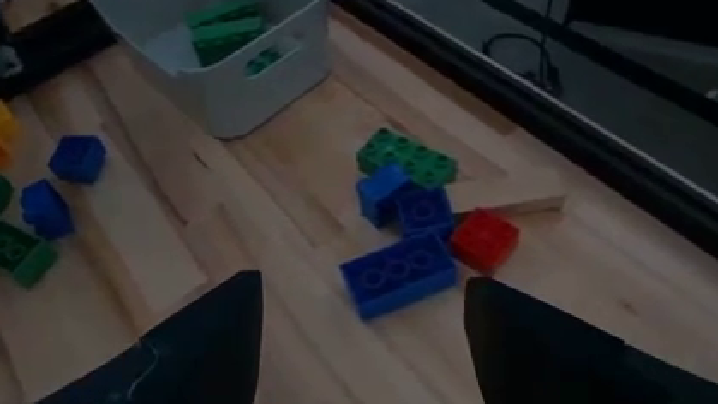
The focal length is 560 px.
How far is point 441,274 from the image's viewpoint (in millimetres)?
337

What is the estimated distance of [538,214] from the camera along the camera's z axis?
1.257 ft

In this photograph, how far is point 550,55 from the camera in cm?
172.2

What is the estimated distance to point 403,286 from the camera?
0.34 metres

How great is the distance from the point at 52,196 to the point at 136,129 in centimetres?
10.1

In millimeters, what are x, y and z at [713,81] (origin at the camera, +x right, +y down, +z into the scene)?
(970, -332, 1588)

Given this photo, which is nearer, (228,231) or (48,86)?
(228,231)

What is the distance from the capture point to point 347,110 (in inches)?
18.06

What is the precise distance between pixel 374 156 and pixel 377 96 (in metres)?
0.08

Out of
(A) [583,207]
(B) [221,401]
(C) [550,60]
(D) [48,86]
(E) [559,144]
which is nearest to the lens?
(B) [221,401]

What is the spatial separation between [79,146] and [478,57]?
1.081 feet

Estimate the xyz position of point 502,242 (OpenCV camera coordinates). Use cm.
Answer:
(8.8, 2.5, 35.0)

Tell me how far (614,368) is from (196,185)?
390mm

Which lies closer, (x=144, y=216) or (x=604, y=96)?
(x=144, y=216)

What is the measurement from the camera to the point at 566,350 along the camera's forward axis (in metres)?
0.08

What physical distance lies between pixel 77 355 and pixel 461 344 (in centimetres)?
24.4

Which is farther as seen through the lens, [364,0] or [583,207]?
[364,0]

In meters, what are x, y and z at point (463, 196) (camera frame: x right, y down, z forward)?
(0.069, -0.004, 0.379)

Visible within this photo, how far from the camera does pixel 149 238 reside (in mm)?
400

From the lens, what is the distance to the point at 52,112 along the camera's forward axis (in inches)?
19.54

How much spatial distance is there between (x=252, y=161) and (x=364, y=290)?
155 mm

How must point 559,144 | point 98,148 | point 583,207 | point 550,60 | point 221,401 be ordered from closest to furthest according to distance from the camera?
point 221,401
point 583,207
point 559,144
point 98,148
point 550,60

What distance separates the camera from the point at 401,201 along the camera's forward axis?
0.37m
